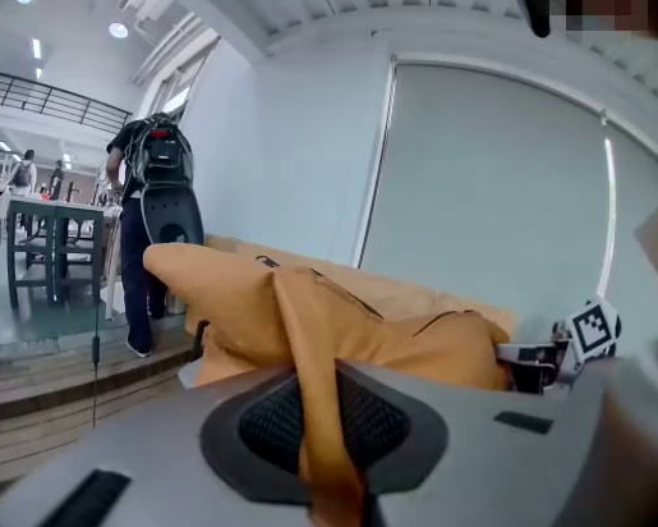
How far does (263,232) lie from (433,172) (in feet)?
3.553

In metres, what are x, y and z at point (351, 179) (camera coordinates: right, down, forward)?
(0.123, -0.435, 0.953)

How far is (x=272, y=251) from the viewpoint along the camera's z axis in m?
1.079

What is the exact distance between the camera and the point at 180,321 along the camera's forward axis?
1.295 m

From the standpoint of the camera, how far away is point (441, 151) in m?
0.969

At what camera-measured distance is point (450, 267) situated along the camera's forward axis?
98.7 centimetres

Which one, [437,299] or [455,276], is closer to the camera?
[437,299]

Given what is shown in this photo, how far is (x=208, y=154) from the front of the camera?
1.385 metres

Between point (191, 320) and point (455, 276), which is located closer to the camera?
point (455, 276)

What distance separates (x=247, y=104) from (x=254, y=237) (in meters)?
1.167

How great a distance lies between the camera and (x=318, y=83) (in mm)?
1009

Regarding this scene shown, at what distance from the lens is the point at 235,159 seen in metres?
1.255

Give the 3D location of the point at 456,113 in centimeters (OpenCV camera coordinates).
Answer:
(81.1, -92.7, 90.5)

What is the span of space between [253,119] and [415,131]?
3.809 feet

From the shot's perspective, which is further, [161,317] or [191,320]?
[191,320]

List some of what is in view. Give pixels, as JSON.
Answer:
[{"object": "orange cloth", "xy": [314, 356]}]

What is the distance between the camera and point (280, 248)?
1.101 meters

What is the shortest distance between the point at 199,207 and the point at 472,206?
1.948m
